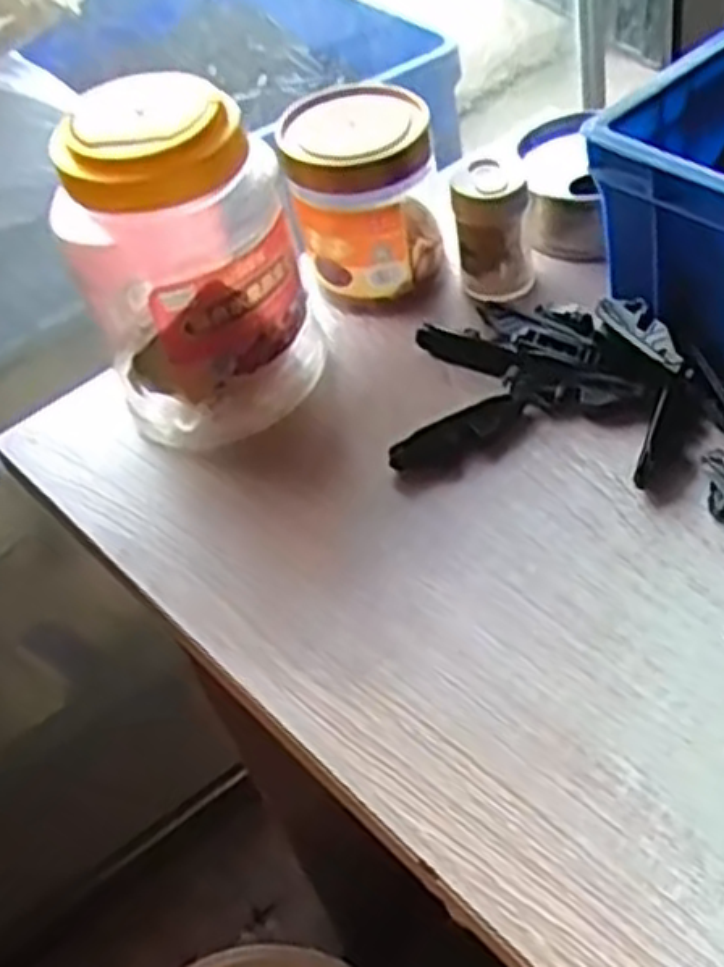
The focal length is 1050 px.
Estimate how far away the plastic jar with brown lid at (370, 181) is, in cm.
61.2
